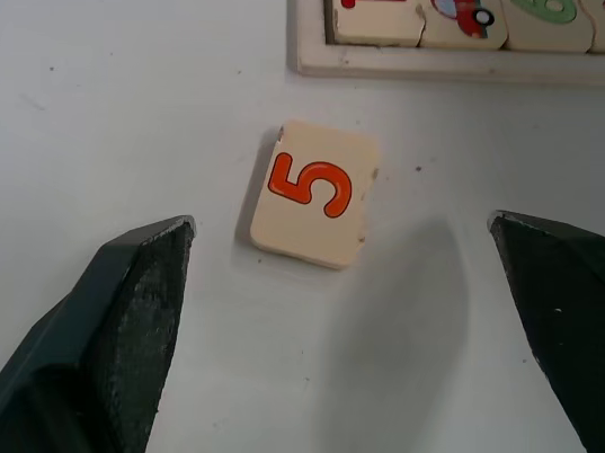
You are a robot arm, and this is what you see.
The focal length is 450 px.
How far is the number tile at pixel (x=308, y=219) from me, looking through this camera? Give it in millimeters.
approx. 111 millimeters
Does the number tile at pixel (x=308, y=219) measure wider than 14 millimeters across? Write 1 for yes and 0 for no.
1
